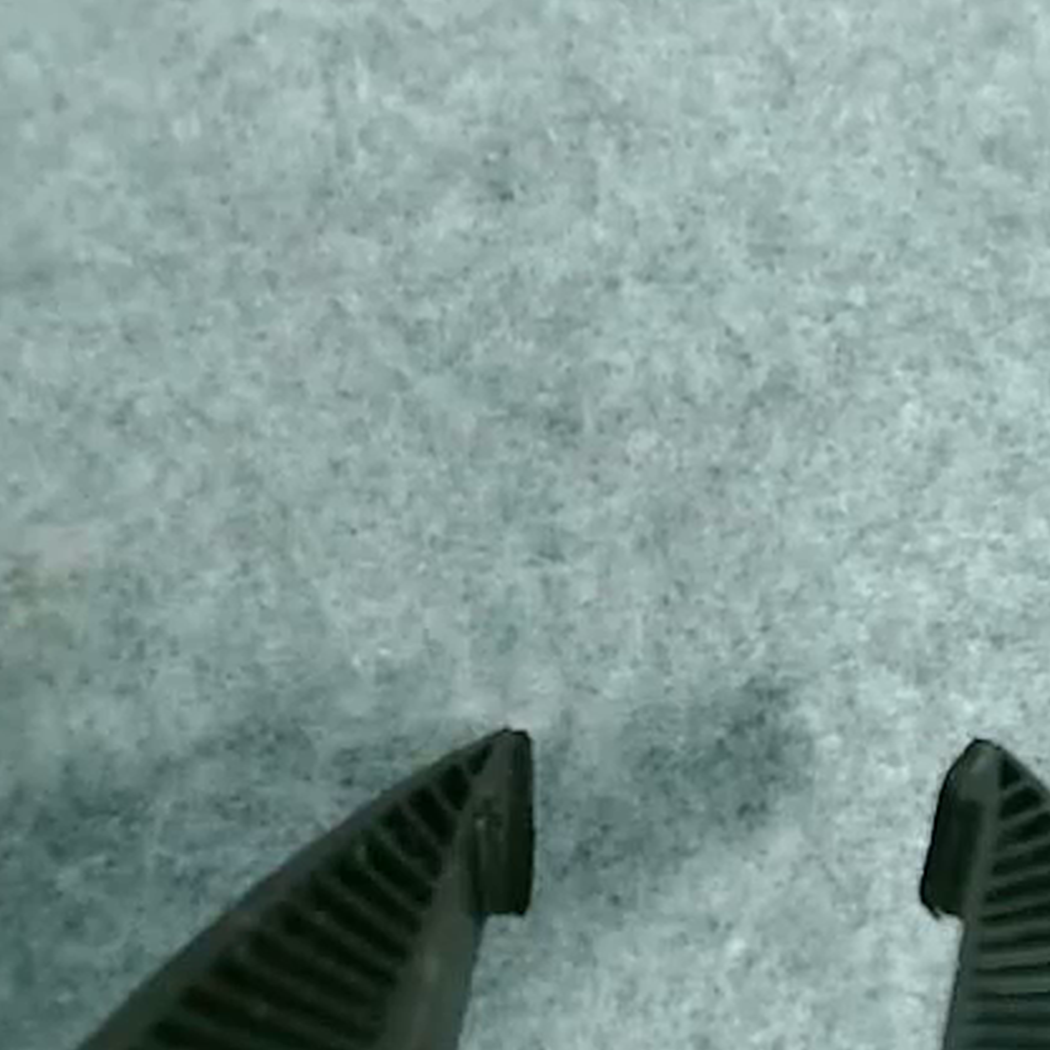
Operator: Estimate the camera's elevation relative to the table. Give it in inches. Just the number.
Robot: 5.5
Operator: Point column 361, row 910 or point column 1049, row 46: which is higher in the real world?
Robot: point column 361, row 910
